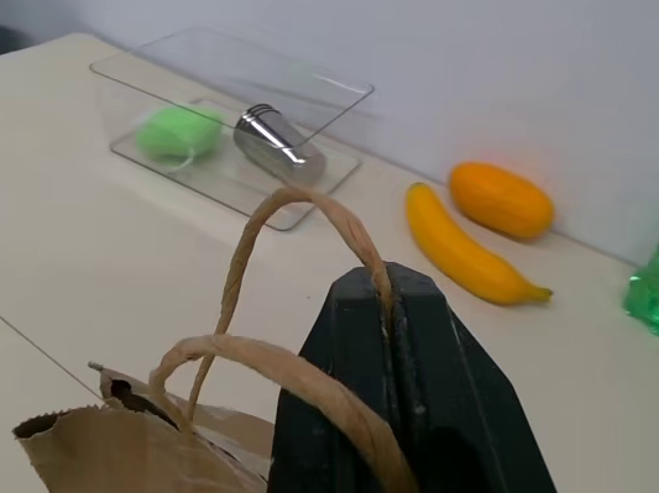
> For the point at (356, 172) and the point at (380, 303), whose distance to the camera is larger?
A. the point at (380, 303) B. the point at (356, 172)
B.
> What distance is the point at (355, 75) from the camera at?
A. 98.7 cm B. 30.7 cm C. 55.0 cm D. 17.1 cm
C.
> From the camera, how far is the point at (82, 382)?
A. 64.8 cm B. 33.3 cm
B.
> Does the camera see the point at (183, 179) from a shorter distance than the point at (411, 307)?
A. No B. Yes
A.
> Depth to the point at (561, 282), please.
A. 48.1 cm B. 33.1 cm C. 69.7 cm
A.
